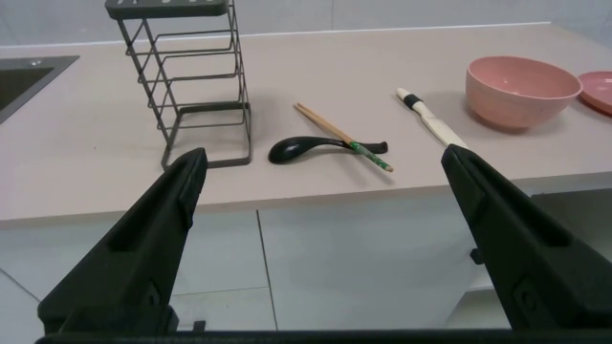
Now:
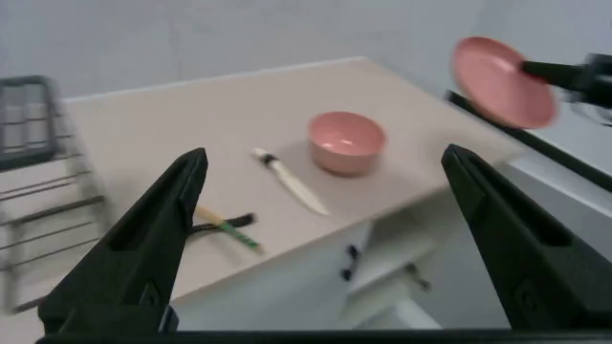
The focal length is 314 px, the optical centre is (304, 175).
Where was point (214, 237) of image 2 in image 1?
[341, 157]
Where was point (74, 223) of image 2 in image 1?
[220, 121]
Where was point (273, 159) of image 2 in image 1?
[418, 100]
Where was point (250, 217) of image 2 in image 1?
[382, 146]
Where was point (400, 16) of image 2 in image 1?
out of view
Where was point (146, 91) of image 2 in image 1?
[300, 36]
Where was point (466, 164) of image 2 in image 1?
on the gripper
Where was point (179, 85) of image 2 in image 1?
[330, 33]
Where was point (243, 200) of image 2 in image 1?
[377, 131]
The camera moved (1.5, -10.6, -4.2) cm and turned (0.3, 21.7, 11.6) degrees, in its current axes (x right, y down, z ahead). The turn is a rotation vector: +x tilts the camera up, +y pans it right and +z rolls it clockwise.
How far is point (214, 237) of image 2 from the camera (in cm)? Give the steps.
In image 1: (341, 157)
Lens distortion: small
Without the rotation = (341, 157) rotated by (-0.3, -21.7, -11.6) degrees = (216, 163)
Shift in y = 163 − 237 = -74 px
Pixels from centre = 163 − 175 = -12 px
Depth = (focal length × move down − pixels from centre × move ahead) / shift = (314 × (-10.6) − (-12) × (-4.2)) / (-74) = (-3328.4 − 50.4) / (-74) = -3378.8 / (-74) = 45.7 cm
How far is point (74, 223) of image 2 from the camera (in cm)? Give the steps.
In image 1: (220, 121)
Lens distortion: small
Without the rotation = (220, 121) rotated by (-0.3, -21.7, -11.6) degrees = (59, 147)
Shift in y = 147 − 223 = -76 px
Pixels from centre = 147 − 175 = -28 px
Depth = (focal length × move down − pixels from centre × move ahead) / shift = (314 × (-10.6) − (-28) × (-4.2)) / (-76) = (-3328.4 − 117.6) / (-76) = -3446 / (-76) = 45.3 cm
